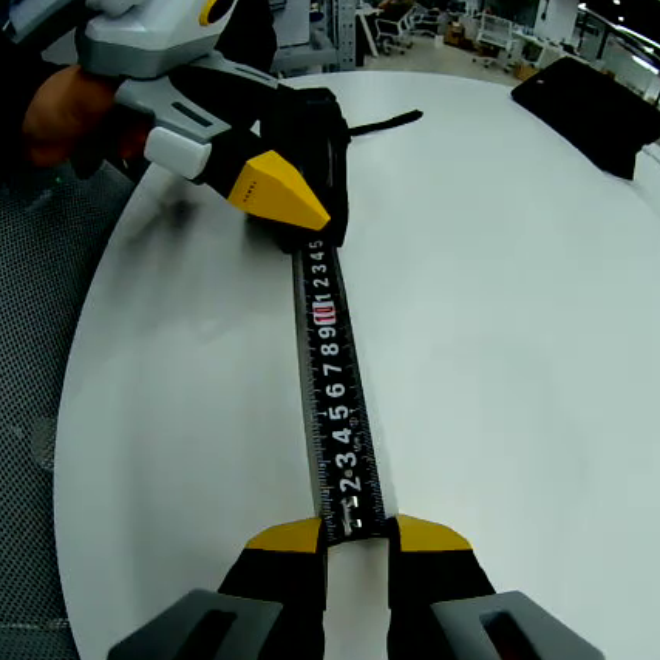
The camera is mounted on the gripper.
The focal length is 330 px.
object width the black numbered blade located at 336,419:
2.2 centimeters
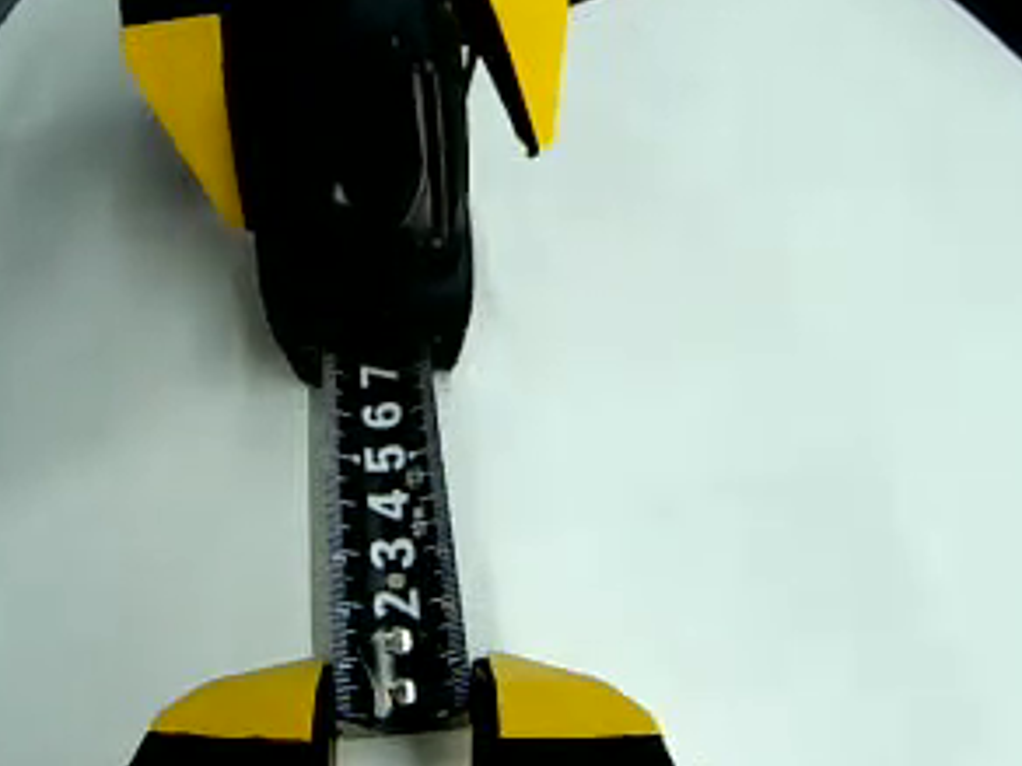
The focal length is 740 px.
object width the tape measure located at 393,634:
2.2 centimeters
